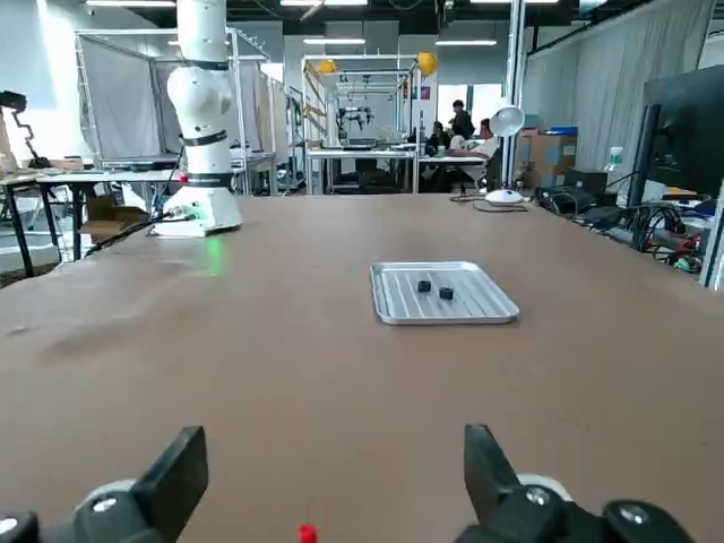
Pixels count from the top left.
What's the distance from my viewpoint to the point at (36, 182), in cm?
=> ~280.8 centimetres
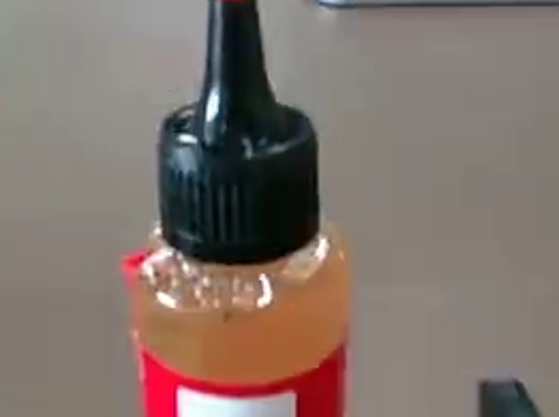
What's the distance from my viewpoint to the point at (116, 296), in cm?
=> ~25.7 centimetres
